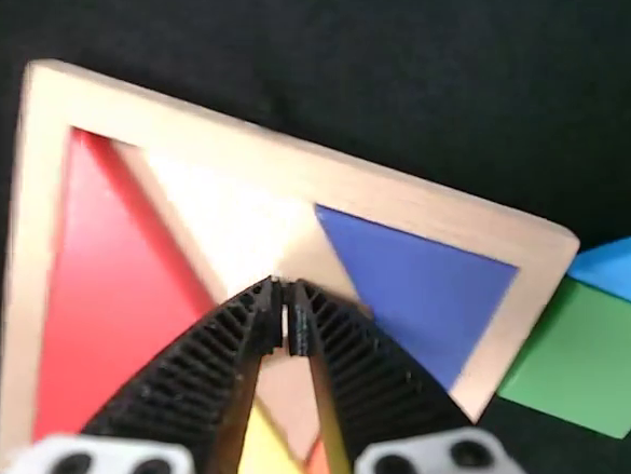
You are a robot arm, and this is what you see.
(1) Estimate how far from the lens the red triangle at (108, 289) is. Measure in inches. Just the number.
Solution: 4.9
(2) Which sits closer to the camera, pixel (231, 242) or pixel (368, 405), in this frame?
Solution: pixel (368, 405)
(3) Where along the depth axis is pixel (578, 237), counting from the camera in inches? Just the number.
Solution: 4.5
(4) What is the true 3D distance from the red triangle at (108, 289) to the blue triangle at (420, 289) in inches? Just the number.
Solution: 3.1
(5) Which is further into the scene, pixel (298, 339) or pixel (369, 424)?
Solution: pixel (298, 339)
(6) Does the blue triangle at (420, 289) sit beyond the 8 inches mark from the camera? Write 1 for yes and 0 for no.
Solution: 0
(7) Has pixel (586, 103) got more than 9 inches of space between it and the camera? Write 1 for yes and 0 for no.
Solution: 0
